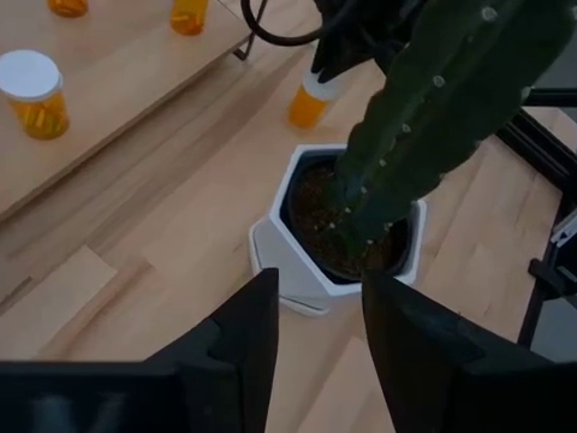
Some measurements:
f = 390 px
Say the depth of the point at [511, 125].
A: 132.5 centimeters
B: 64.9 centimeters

B

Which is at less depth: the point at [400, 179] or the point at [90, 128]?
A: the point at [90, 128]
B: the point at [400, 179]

B

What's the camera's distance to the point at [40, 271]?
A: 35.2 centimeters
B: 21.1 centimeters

A

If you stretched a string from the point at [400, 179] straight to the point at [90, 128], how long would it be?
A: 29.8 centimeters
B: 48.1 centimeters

A

